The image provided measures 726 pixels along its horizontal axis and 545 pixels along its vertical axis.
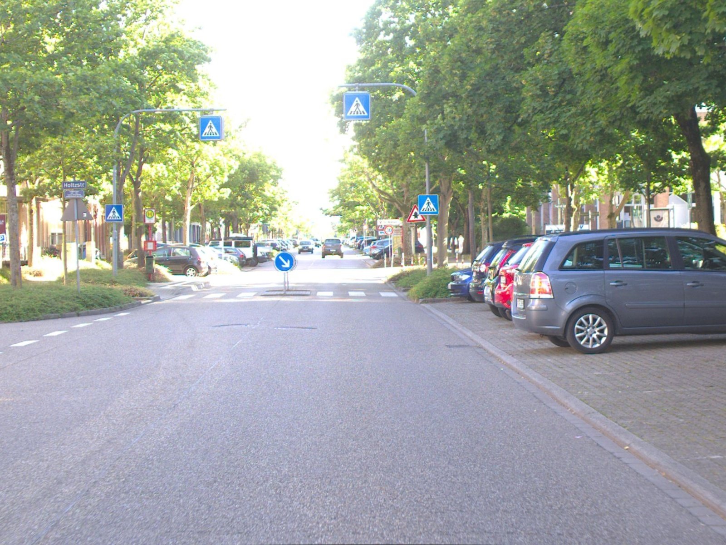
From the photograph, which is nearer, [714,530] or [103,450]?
[714,530]

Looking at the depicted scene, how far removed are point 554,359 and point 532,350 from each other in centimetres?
190

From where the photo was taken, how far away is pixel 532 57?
115 ft

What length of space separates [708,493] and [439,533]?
2.09 metres

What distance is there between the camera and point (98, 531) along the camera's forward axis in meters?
8.30

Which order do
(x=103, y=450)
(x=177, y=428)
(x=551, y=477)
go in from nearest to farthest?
(x=551, y=477) < (x=103, y=450) < (x=177, y=428)

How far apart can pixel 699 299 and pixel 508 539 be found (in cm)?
1270

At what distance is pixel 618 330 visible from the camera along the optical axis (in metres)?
20.3

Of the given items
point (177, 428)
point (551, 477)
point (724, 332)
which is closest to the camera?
point (551, 477)

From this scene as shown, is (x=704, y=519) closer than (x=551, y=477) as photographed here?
Yes

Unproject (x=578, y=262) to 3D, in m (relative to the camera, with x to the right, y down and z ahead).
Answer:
(2.83, -0.13, 20.40)

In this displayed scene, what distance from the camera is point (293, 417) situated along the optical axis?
1413 centimetres

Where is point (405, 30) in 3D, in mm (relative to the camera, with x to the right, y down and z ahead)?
(1692, -9547, 61644)

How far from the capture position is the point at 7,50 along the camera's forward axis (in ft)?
125

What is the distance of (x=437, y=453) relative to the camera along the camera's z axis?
11.7 meters

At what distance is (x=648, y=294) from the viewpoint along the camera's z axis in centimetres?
2033

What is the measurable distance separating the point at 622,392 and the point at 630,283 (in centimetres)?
475

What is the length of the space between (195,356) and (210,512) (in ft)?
41.2

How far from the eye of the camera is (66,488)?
9.88m

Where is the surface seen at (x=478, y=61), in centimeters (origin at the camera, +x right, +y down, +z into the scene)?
(263, -474, 3523)

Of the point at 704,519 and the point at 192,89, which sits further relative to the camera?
the point at 192,89

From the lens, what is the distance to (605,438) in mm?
12667

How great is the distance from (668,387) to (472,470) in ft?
19.0
